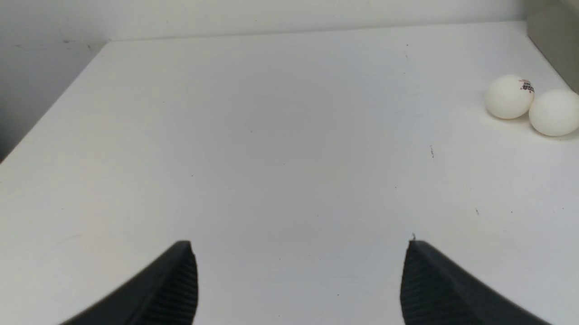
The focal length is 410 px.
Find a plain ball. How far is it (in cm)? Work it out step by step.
Location: (554, 113)
Endpoints: (553, 89), (553, 136)
Apparent size = 136 - 89 = 47 px
Physical size ≈ 3.9 cm
Distance from the camera = focal length · physical size / apparent size = 410 · 3.9 / 47 = 34.0 cm
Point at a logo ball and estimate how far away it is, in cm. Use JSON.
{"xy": [510, 97], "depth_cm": 35.8}
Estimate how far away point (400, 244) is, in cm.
28.2
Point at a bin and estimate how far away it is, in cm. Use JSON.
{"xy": [554, 41], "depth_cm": 42.2}
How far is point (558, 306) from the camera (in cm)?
24.4
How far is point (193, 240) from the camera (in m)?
0.293
